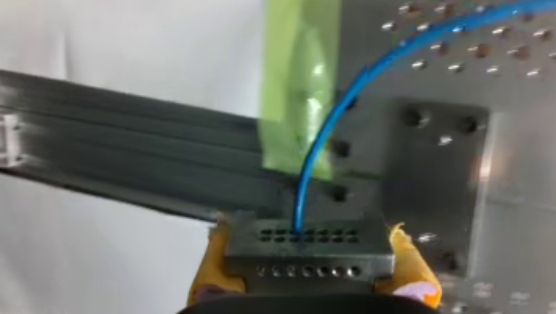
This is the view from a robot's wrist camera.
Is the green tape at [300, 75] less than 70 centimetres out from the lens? yes
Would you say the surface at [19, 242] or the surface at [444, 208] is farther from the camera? The surface at [19, 242], it's more distant.
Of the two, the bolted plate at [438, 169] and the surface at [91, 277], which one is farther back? It's the surface at [91, 277].
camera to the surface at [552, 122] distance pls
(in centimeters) 24.1 centimetres, roughly.
